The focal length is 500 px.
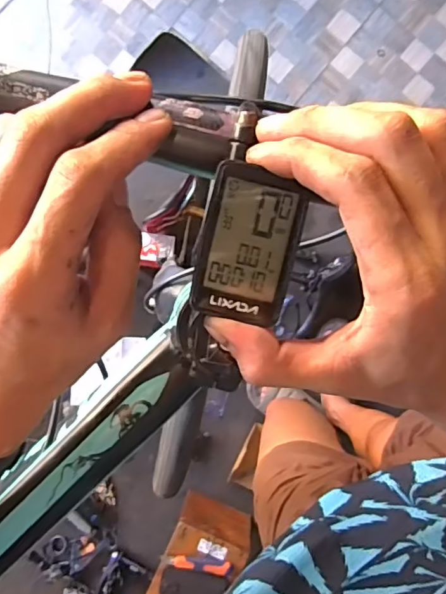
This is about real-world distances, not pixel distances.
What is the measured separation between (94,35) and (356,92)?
2.480 feet

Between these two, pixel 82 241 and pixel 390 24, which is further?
pixel 390 24

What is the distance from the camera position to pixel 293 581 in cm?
39.2

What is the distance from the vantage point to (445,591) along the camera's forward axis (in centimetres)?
28.9

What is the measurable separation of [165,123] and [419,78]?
1371 mm

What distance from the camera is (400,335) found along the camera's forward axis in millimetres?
194

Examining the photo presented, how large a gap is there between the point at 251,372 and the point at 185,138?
0.11 meters

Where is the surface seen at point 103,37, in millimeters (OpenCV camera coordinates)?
(-339, -738, 1445)

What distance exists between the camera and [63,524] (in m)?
1.52

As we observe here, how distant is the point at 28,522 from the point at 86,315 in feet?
0.51

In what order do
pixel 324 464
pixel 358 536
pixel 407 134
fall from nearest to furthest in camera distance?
1. pixel 407 134
2. pixel 358 536
3. pixel 324 464

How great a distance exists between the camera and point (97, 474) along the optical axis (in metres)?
0.30

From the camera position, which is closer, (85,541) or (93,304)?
(93,304)

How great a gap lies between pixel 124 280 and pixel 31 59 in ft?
4.61

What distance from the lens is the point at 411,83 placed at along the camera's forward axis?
136.6 centimetres

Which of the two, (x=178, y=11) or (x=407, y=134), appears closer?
(x=407, y=134)

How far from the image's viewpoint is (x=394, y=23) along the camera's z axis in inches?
53.71

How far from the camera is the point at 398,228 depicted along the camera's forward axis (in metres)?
0.18

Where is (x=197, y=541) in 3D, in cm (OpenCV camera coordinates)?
(-6.4, 61.1, 125.2)

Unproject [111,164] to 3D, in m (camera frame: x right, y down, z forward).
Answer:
(-0.042, -0.050, 0.191)

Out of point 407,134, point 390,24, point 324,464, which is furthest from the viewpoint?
point 390,24

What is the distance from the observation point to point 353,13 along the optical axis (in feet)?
4.50

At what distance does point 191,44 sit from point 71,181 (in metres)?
1.40
